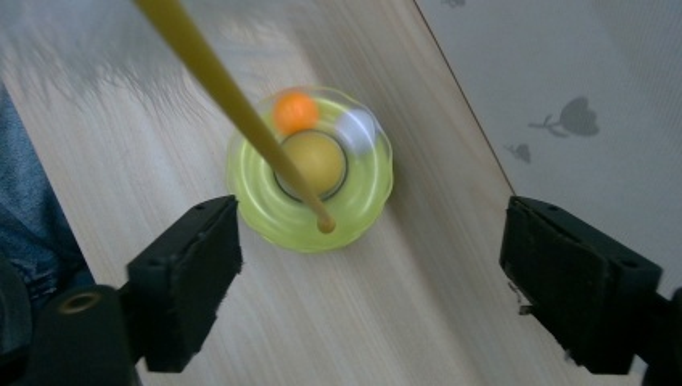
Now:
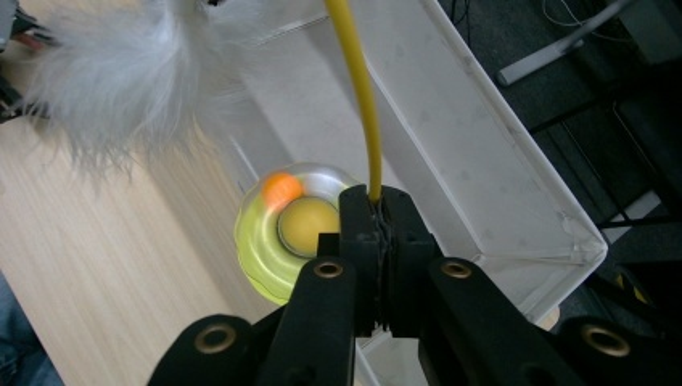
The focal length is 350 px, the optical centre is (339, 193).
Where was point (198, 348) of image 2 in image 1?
on the gripper
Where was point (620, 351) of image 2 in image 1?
on the gripper
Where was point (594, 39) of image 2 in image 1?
out of view
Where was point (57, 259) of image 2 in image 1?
[105, 107]
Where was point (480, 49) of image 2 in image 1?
out of view
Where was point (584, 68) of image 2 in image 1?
out of view
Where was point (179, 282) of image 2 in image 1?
hidden
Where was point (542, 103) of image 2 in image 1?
out of view
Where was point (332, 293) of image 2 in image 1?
on the gripper
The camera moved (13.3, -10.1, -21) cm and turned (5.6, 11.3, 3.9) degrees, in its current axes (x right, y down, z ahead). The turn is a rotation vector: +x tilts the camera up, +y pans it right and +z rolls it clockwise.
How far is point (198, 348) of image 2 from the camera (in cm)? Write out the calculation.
In image 1: it moves with the camera, so can't triangulate
Estimated depth ≈ 5.5 cm
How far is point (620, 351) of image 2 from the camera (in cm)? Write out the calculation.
In image 1: it moves with the camera, so can't triangulate
Estimated depth ≈ 5.5 cm
